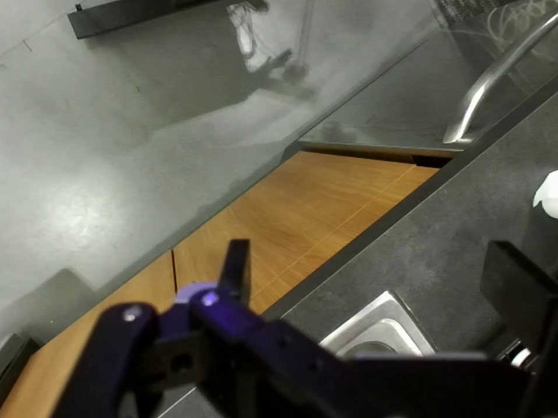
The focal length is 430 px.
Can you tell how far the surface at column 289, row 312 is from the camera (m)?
Estimated at 0.486 m.
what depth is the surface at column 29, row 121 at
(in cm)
Approximately 114.2 cm.
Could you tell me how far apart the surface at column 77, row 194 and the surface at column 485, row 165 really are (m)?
1.068 m or so.
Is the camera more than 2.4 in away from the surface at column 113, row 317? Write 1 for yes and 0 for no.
1
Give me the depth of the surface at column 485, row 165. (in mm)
Roughly 521 mm from the viewpoint.
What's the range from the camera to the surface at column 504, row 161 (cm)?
Looks like 52.7 cm.
